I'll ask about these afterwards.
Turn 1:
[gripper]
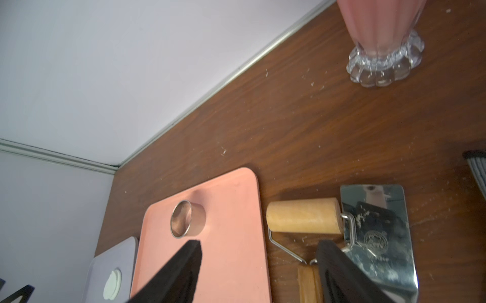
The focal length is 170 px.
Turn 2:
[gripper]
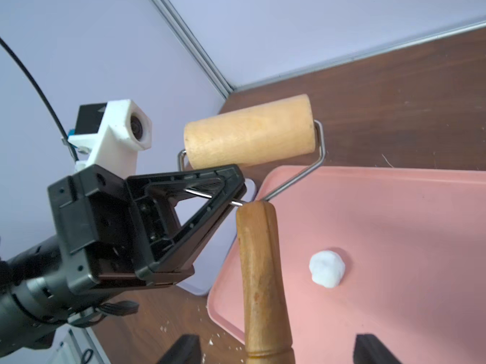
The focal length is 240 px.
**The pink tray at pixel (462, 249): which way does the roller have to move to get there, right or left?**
Right

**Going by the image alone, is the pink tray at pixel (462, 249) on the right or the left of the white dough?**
Right

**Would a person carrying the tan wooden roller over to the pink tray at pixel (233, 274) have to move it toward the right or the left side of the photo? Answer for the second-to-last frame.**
Left

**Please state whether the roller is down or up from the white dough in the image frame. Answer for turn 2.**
Up

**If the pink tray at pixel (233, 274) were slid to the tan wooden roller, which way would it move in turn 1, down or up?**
Up

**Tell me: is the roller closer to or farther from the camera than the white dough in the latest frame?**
Closer

